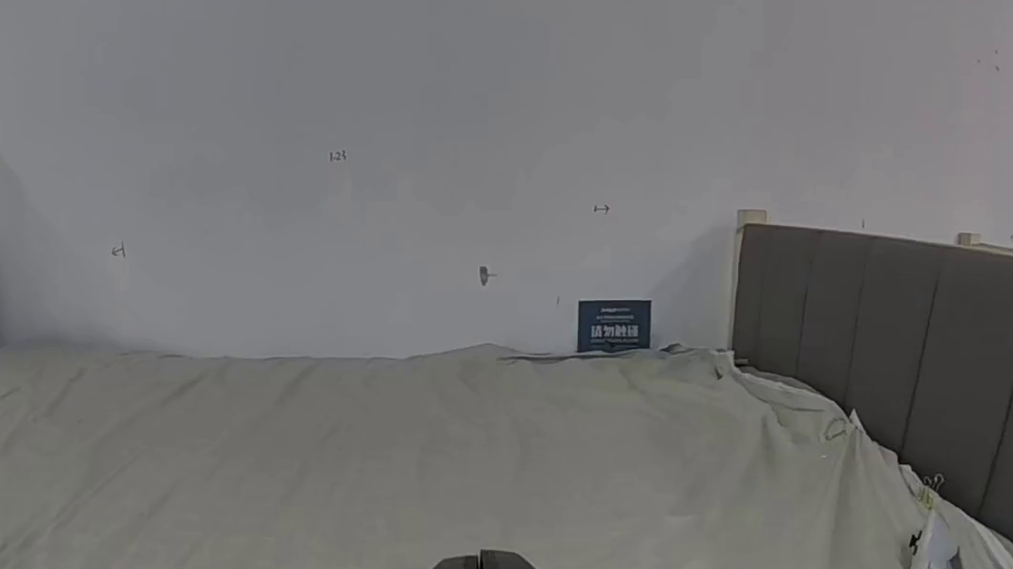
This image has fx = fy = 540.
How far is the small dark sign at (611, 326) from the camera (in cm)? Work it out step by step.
Physical span ≈ 17.6 cm
Opposite edges: (578, 326), (650, 326)
Span in pixels = 650 - 578 = 72 px
Depth = focal length × physical span / span in pixels = 540 × 17.6 / 72 = 132.0 cm
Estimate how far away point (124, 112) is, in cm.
114.7
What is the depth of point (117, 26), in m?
1.093
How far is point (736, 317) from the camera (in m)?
1.125
